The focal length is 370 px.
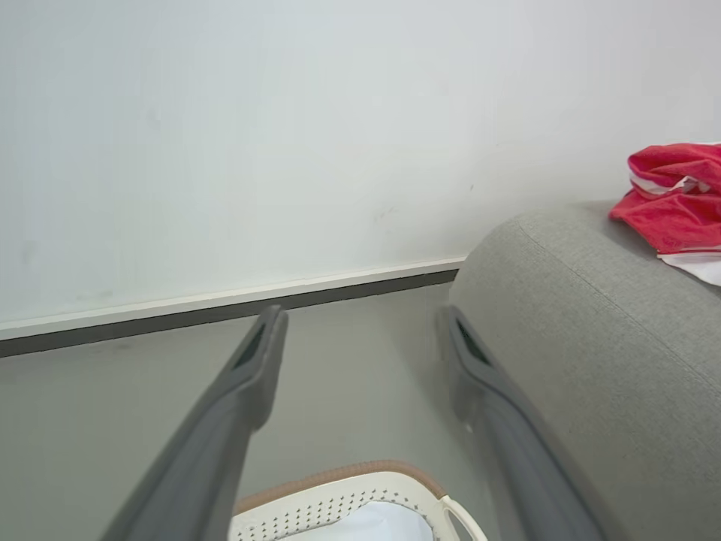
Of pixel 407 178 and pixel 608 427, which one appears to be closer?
pixel 608 427

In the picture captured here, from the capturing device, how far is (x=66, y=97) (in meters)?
0.426

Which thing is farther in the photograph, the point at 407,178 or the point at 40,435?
the point at 407,178

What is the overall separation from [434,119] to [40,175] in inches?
23.19

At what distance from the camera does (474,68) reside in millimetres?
613

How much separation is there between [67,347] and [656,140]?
137.1 centimetres

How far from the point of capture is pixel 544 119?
0.738m

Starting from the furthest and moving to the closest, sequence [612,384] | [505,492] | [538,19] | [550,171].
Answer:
[550,171], [538,19], [612,384], [505,492]

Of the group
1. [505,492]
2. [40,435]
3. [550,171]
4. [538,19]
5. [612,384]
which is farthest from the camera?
[550,171]

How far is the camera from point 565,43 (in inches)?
25.64

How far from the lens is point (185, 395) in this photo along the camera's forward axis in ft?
1.916

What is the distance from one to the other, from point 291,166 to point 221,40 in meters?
0.192

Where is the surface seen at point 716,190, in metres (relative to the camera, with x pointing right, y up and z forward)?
(0.386, 0.087, 0.393)

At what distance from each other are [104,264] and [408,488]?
1.807 ft

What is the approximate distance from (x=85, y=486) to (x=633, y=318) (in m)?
0.704

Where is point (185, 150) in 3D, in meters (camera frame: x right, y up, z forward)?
(-0.248, 0.169, 0.515)

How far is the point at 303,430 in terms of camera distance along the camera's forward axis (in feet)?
1.875

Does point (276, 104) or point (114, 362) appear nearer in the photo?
point (276, 104)

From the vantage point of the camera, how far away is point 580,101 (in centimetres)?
74.7

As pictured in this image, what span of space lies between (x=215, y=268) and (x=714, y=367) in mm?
677

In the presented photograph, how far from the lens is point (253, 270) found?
0.683 meters

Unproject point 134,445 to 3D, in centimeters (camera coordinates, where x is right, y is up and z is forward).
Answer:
(-33.2, -25.6, 51.0)

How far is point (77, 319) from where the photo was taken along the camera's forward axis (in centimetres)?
58.8
